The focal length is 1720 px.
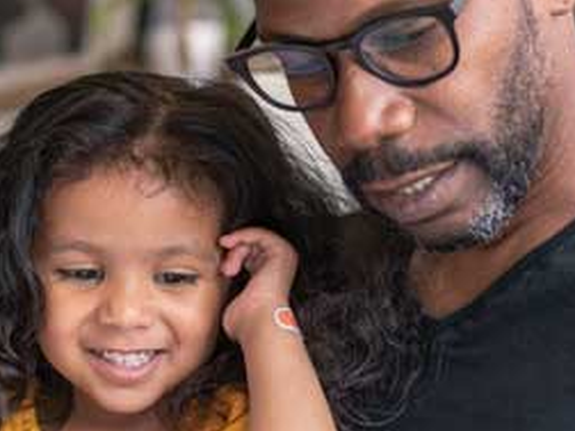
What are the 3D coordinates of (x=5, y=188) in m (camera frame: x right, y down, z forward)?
(-0.25, -0.02, 1.53)

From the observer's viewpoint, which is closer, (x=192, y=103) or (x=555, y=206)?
(x=555, y=206)

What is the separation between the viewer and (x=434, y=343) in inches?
50.7

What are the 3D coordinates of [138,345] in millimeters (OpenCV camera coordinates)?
(-123, 108, 1417)

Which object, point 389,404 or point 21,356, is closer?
point 389,404

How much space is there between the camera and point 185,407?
1470mm

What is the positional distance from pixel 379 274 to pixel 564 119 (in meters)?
0.21

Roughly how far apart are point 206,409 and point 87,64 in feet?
9.07

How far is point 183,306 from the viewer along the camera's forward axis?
56.5 inches

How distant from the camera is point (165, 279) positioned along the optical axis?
1450 mm

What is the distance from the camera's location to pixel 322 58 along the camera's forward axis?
1.22 m

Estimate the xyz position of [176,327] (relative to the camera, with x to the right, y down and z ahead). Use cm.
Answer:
(-9, 9, 143)

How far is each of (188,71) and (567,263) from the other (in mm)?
2314

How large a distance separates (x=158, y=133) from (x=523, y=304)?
0.40 metres

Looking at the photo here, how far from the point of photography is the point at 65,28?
4.22 m

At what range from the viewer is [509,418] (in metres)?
1.20

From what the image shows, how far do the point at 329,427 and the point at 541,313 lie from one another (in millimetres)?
183

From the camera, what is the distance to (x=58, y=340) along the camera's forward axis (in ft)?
4.74

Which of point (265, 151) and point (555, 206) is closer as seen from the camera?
point (555, 206)

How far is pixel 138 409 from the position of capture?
1433 millimetres

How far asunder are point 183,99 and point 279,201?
0.13 metres
